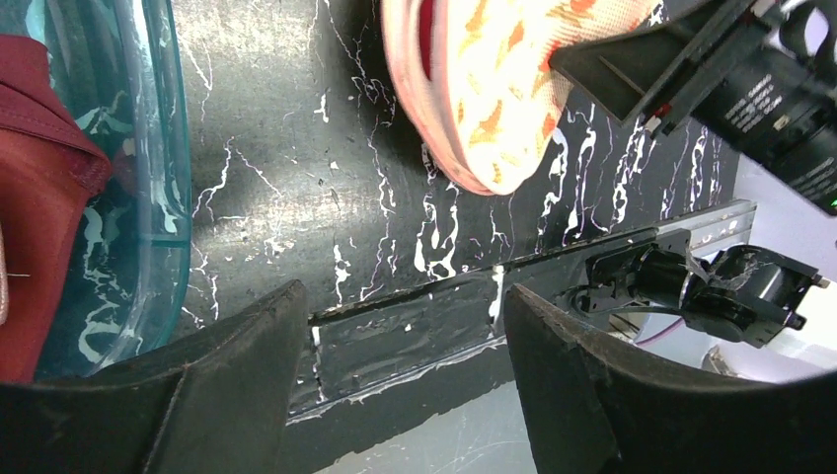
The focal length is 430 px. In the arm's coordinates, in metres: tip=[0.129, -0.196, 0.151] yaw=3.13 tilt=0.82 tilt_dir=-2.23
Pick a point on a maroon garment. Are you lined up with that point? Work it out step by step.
Maroon garment: pixel (53, 163)
Spot straight below the gripper: (283, 221)
Offset right in the picture ≈ -0.100 m
Offset up in the picture ≈ 0.041 m
Picture right, in the arm's axes = (cos(yaw), sin(yaw)) = (cos(3.13), sin(3.13)) = (-1.000, 0.012)
Picture up, in the arm's axes = (-sin(yaw), cos(yaw)) = (-0.012, -1.000)
Move = offset right * picture right + offset up * picture up = -0.100 * (-1.000, 0.012) + 0.041 * (-0.012, -1.000) = (0.100, -0.042) m
New position = tip + move = (0.129, -0.196) + (0.100, -0.042) = (0.229, -0.238) m
Distance to move = sqrt(0.100^2 + (-0.042)^2) = 0.108 m
Lined up (within 0.02 m)? 0.108 >= 0.02, so no
